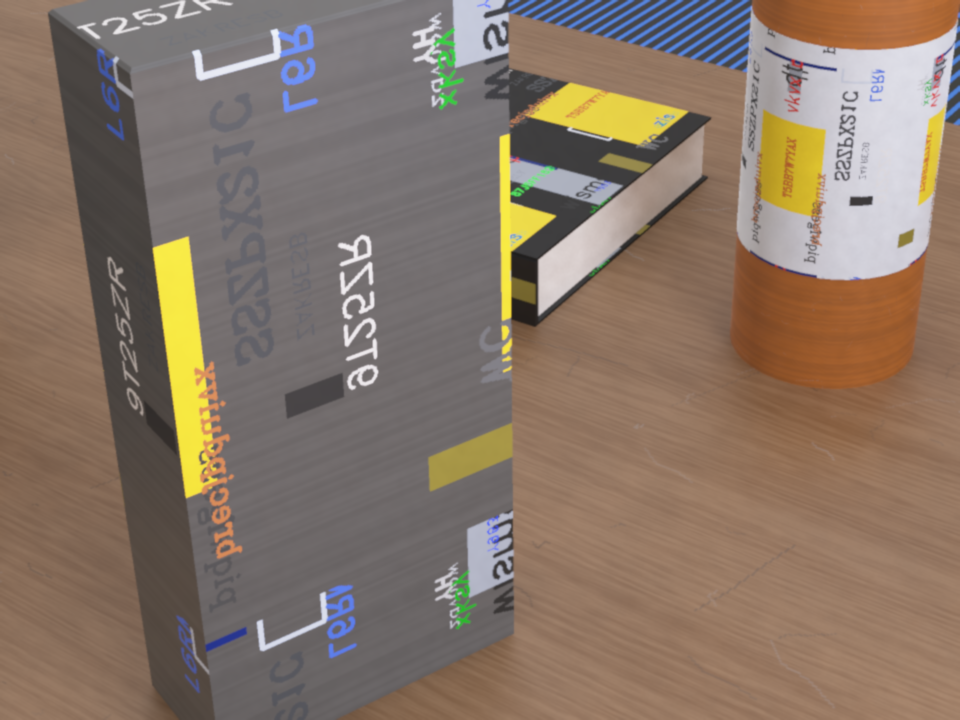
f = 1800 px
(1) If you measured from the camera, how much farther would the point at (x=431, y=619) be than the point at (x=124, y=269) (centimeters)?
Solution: Approx. 8cm.
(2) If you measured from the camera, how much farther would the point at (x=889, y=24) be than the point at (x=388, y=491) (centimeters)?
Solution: Approx. 8cm.
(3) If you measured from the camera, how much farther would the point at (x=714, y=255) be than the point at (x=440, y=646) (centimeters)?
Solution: Approx. 18cm.
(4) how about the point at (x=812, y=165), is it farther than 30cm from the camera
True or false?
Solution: True.
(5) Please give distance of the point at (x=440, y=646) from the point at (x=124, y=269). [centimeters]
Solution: Approx. 14cm.
